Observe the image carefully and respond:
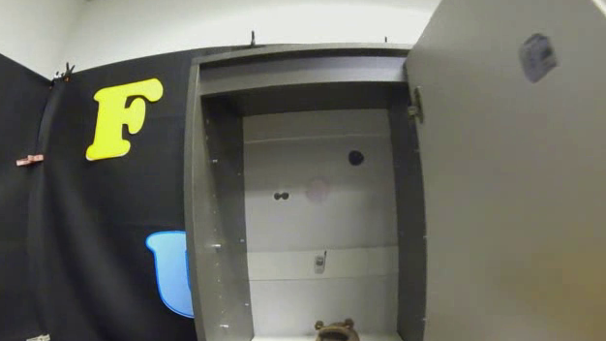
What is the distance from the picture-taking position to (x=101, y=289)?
0.76 m

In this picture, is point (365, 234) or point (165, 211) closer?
point (365, 234)

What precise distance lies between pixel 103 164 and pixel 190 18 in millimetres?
729

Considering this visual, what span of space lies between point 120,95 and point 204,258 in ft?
2.82

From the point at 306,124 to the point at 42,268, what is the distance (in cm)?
101.4

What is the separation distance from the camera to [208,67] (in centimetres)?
46.8

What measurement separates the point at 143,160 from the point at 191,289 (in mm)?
648

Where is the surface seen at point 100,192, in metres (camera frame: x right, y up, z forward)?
(-0.646, -0.049, 0.868)

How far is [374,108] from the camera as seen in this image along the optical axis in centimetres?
75.0

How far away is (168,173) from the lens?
88.6cm

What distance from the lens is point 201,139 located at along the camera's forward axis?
47.3cm

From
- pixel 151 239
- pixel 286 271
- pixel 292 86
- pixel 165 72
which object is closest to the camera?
pixel 292 86

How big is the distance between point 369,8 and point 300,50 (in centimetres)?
90.5

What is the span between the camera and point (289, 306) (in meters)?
0.65

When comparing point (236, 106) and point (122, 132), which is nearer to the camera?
point (236, 106)

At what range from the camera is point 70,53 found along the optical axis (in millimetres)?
1069

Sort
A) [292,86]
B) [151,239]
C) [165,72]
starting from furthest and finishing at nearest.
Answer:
1. [165,72]
2. [151,239]
3. [292,86]

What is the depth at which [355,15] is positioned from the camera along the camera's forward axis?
3.664ft

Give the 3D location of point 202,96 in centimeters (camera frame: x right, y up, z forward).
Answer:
(-15.5, 13.8, 47.2)

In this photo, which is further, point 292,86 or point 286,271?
point 286,271

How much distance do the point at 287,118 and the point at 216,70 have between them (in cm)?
31.0

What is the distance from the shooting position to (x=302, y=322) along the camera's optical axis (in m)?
0.64

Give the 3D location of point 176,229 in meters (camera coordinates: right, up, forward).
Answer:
(-0.363, -0.180, 0.843)
